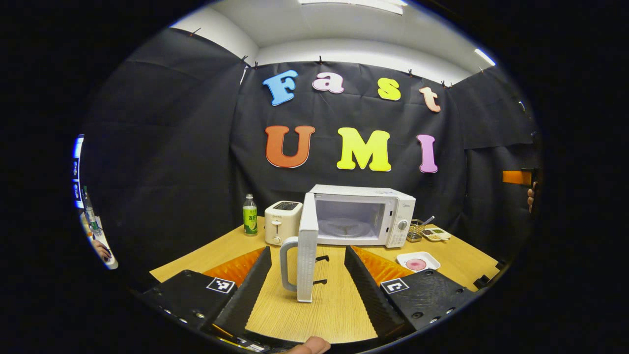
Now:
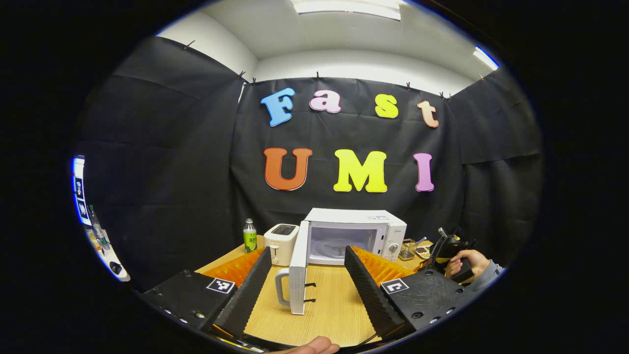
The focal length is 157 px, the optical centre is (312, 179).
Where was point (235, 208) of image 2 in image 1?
[234, 187]
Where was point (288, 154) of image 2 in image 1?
[290, 131]
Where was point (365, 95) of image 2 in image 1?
[368, 78]
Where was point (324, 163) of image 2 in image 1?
[327, 140]
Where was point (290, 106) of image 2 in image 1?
[292, 86]
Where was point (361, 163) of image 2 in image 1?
[365, 141]
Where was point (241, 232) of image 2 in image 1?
[240, 212]
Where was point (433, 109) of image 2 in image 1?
[435, 95]
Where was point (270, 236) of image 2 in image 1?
[271, 211]
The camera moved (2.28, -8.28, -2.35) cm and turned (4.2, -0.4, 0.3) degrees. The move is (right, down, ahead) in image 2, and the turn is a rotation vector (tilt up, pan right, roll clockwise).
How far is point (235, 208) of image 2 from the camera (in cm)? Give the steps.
In image 1: (234, 187)
Lens distortion: too large to triangulate
Depth by eye ≈ 97.4 cm
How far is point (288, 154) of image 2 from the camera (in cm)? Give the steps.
In image 1: (290, 131)
Lens distortion: too large to triangulate
Depth by eye ≈ 98.0 cm
